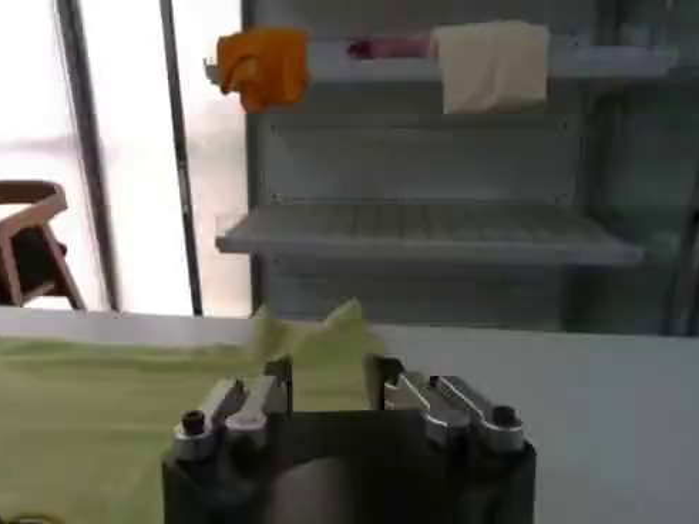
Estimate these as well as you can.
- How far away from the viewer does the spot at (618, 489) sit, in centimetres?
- 29.5cm.
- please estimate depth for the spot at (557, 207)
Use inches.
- 51.2in.
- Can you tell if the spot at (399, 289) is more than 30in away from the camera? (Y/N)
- Y.
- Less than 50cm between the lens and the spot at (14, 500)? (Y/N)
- Y.
